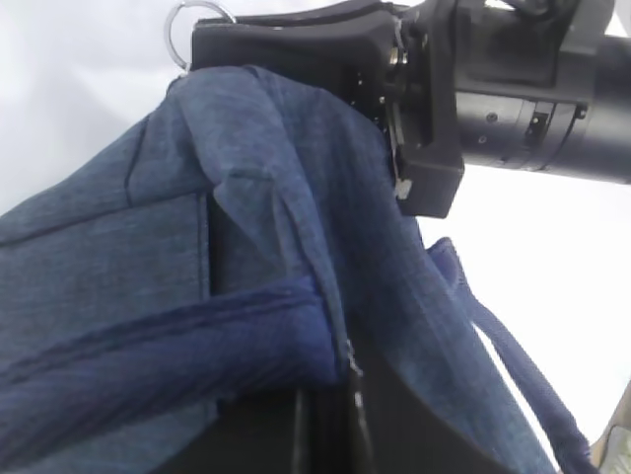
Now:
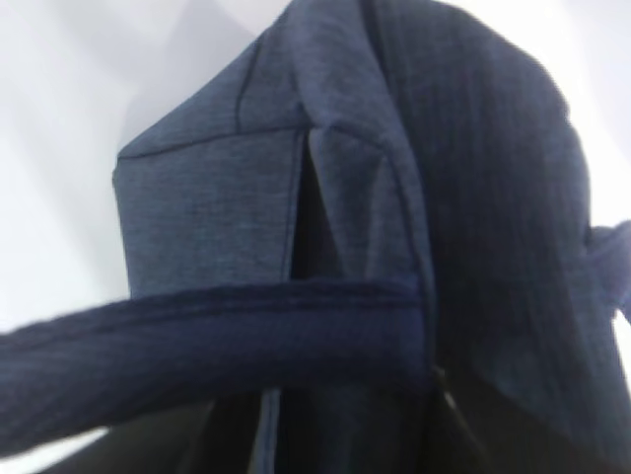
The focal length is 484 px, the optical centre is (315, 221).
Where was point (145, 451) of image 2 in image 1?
on the gripper
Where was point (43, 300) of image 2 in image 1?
out of view
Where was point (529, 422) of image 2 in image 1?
on the gripper
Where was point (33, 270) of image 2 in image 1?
out of view
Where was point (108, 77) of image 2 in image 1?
out of view
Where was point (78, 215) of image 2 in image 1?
out of view
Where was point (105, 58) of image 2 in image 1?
out of view
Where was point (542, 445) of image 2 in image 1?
on the gripper
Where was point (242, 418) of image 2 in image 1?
on the gripper
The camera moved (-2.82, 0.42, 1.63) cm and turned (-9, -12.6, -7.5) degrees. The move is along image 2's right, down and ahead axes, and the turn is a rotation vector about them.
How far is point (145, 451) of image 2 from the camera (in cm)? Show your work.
Same point in image 1: it moves with the camera, so can't triangulate
Depth by eye ≈ 6.5 cm
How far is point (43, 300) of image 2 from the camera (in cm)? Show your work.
Same point in image 1: out of view, so can't triangulate
Depth by eye ≈ 19.1 cm
